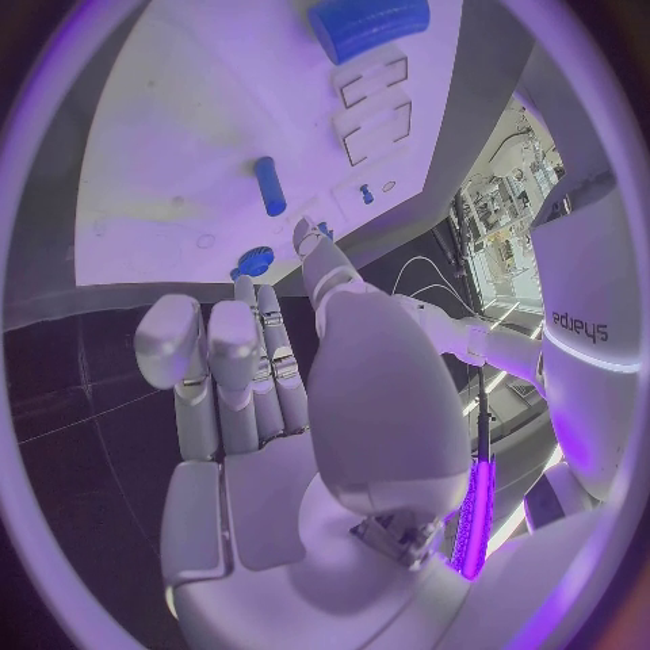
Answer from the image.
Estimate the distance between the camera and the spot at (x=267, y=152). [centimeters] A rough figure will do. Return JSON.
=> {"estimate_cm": 13}
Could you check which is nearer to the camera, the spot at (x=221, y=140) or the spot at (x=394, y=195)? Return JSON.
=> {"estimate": "spot at (x=221, y=140)"}
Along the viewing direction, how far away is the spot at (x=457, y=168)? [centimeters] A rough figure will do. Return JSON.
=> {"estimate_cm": 25}
